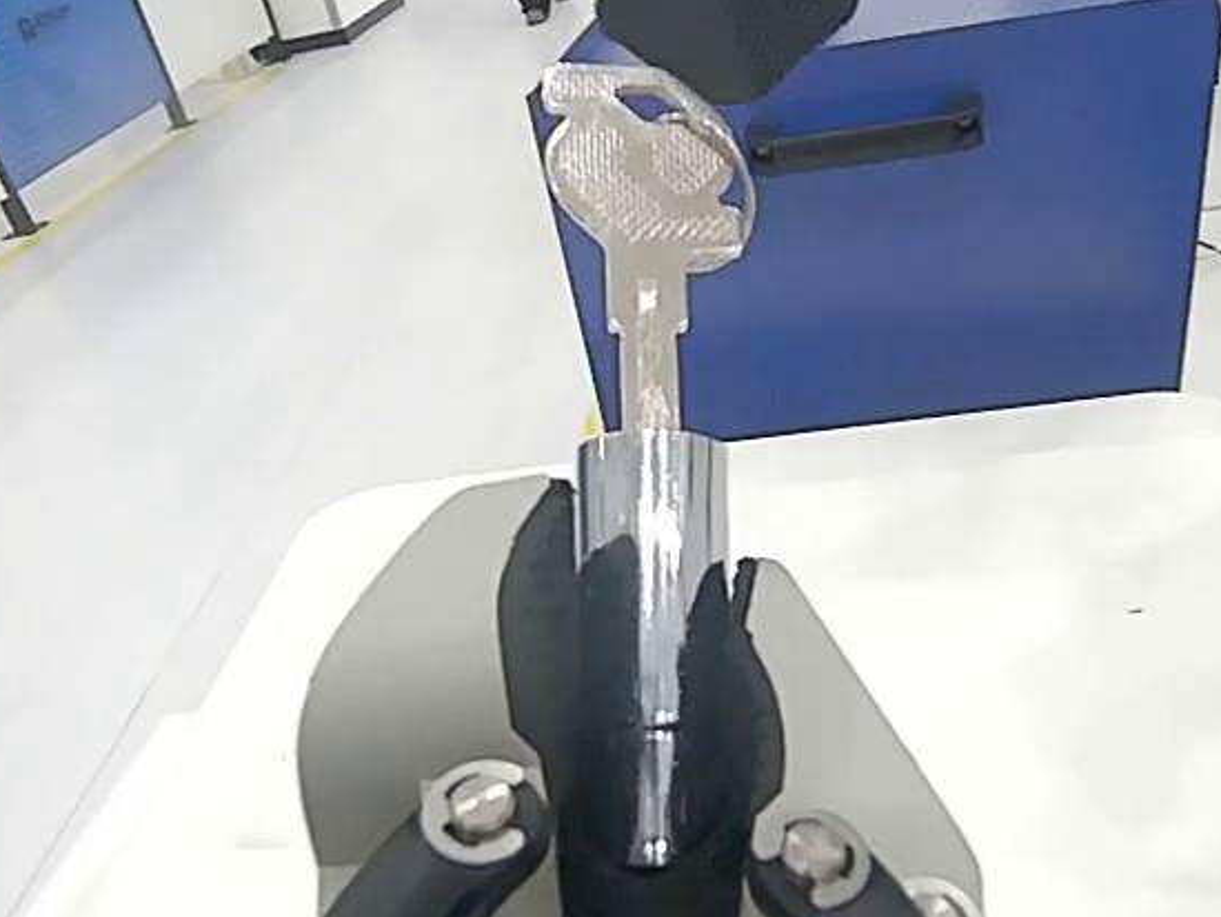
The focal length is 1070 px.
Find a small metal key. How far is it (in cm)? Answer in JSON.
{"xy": [640, 178], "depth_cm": 13.7}
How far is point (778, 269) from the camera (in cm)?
69.3
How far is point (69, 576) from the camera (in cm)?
192.0
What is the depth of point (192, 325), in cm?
285.7
